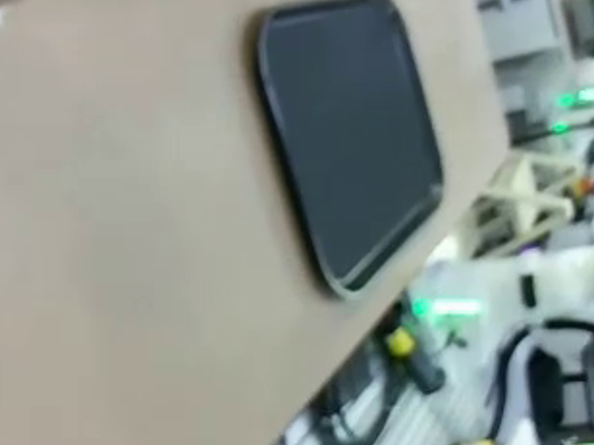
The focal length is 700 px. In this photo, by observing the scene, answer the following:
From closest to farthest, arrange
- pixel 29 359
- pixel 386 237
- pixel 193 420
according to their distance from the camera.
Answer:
pixel 29 359 < pixel 193 420 < pixel 386 237

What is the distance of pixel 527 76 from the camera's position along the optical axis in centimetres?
258.1

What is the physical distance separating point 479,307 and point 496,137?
28.6 cm

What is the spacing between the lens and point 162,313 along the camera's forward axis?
436 mm

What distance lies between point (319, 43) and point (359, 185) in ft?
0.48

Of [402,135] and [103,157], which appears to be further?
[402,135]

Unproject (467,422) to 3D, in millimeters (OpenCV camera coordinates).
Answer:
(326, 384, 1278)

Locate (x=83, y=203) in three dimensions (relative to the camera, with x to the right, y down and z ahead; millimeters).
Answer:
(-122, -11, 390)

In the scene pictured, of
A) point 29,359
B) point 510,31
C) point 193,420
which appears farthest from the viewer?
point 510,31

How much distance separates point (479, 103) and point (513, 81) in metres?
1.69

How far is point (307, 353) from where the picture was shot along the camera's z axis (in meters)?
0.57

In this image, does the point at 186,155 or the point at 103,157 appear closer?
the point at 103,157

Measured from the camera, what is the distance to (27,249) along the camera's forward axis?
352mm

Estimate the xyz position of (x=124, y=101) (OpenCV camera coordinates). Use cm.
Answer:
(-10.9, -7.7, 42.8)

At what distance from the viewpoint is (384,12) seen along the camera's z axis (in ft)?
2.60

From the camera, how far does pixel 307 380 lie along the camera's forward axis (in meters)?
0.56

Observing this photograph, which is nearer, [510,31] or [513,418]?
[513,418]

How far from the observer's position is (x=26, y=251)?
351 mm

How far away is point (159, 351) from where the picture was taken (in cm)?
42.7

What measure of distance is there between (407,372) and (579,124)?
177.3 cm

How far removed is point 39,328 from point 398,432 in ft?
2.56

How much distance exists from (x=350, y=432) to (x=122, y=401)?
545mm

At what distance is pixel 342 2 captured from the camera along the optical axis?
26.95 inches
